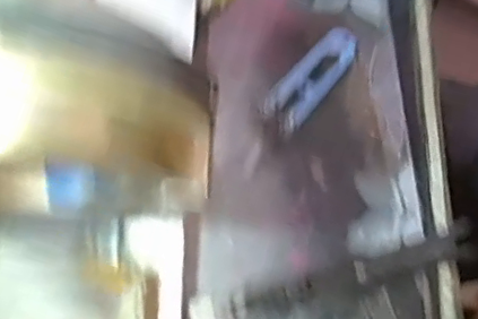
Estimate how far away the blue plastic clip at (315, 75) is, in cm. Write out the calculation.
Edges: (353, 34), (268, 126)
Physical span ≈ 7.5 cm
Span in pixels = √((353 - 268)² + (126 - 34)²) = 125 px
Focal length ≈ 660 px
Distance from the camera = focal length · physical span / span in pixels = 660 · 7.5 / 125 = 39.6 cm
